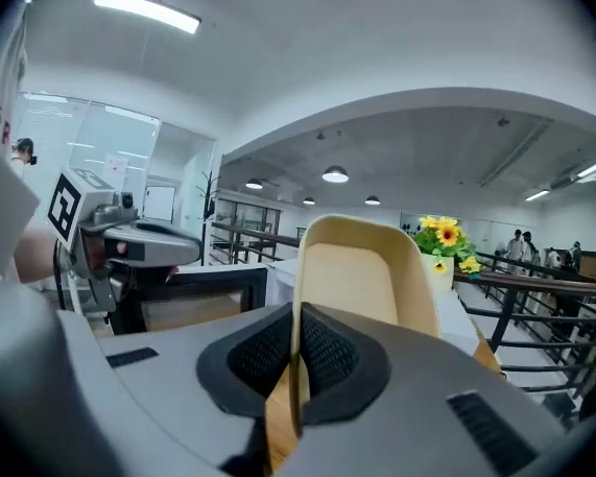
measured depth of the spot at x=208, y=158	221.9 cm.
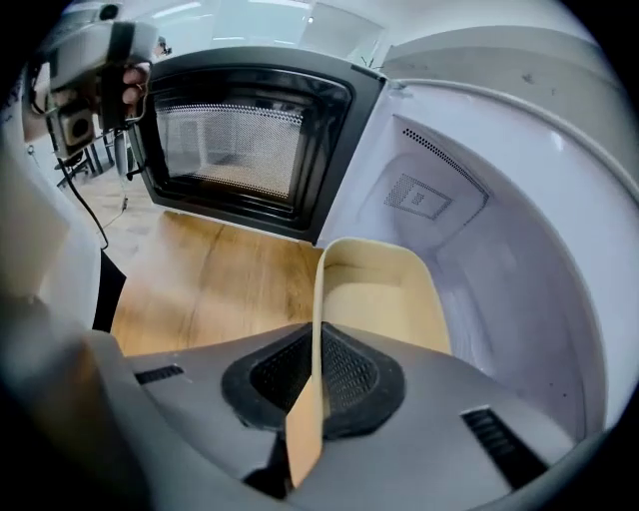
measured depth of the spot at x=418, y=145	11.5 cm.
